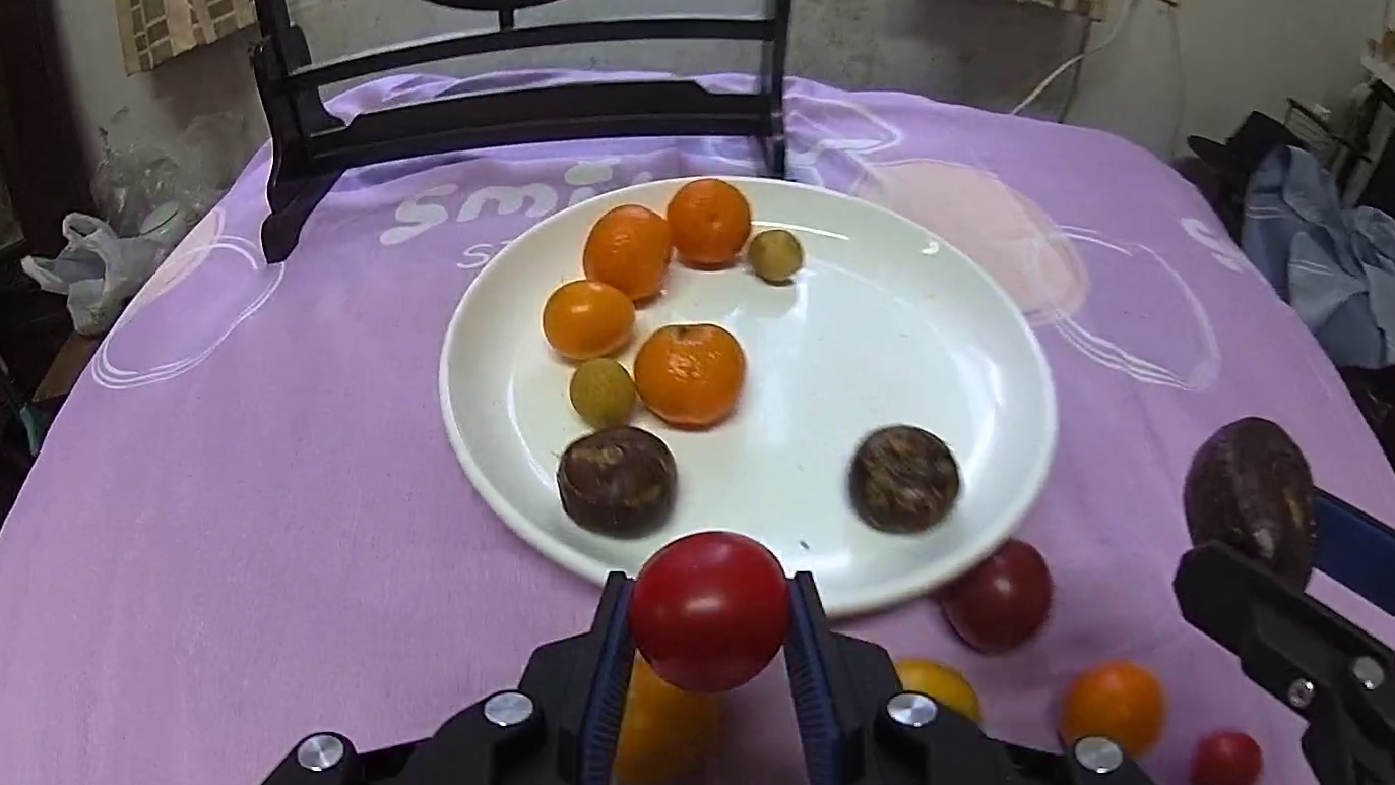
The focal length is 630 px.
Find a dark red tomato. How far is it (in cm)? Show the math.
Location: (707, 615)
Endpoints: (628, 612), (788, 612)
Apparent span = 788 - 628 = 160 px
Physical span ≈ 2.8 cm
Depth = focal length × physical span / apparent span = 630 × 2.8 / 160 = 11.0 cm
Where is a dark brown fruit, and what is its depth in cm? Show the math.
Location: (617, 478)
Endpoints: (557, 481), (675, 481)
Apparent span = 675 - 557 = 118 px
Physical span ≈ 3.9 cm
Depth = focal length × physical span / apparent span = 630 × 3.9 / 118 = 20.8 cm
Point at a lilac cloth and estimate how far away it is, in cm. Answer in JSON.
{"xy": [250, 547], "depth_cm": 20.4}
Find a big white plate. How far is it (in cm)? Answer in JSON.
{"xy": [894, 326], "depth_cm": 29.4}
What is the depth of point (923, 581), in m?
0.175
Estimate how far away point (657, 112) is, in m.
0.372
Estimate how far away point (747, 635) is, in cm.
10.2
